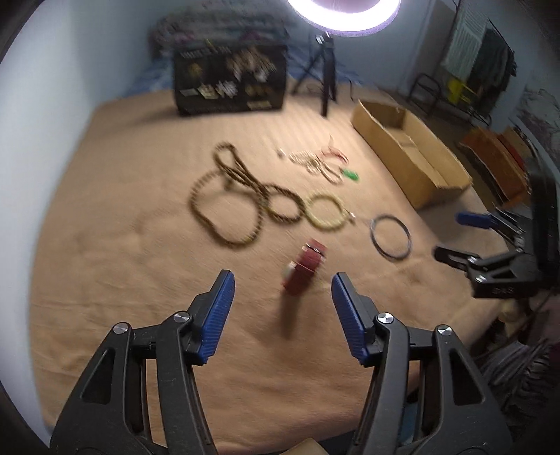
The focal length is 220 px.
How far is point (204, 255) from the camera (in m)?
0.231
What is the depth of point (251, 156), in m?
0.329
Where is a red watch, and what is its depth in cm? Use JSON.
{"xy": [300, 271], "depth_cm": 18.5}
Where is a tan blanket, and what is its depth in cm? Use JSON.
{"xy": [123, 250], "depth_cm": 21.6}
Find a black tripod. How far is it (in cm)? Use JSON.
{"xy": [325, 53], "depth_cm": 36.7}
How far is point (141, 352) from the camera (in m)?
0.060
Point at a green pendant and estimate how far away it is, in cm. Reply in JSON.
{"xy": [352, 176], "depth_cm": 33.3}
